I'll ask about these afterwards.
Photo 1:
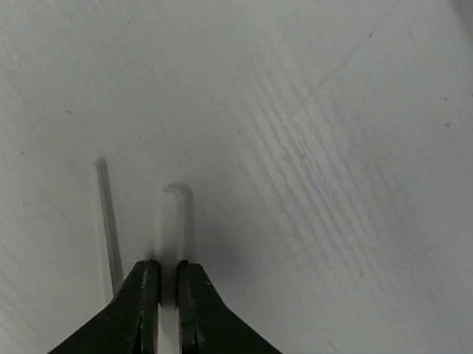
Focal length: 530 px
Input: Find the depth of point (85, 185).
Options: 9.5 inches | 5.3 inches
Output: 5.3 inches
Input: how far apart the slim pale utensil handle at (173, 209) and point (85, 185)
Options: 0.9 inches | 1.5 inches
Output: 0.9 inches
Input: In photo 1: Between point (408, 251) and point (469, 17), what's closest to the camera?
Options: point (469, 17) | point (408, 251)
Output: point (469, 17)
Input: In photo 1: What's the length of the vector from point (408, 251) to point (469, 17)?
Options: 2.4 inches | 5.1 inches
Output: 2.4 inches
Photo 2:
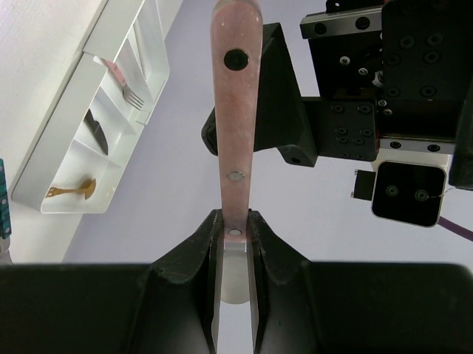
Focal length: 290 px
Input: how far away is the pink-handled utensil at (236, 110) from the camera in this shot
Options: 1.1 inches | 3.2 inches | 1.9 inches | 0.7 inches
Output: 3.2 inches
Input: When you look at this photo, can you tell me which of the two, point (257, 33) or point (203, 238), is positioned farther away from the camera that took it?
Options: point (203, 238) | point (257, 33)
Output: point (203, 238)
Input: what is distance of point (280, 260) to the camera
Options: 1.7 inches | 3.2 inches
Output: 3.2 inches
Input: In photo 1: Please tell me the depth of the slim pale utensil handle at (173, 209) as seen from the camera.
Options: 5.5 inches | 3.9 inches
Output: 5.5 inches
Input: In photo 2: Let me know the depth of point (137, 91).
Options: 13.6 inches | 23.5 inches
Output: 23.5 inches
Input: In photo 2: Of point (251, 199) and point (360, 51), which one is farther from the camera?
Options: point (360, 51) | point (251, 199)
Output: point (251, 199)
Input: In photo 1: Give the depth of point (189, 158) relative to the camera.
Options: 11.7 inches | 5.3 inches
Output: 5.3 inches
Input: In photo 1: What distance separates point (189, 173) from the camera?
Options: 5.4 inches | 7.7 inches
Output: 5.4 inches
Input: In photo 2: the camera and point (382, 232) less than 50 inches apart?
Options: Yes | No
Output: Yes
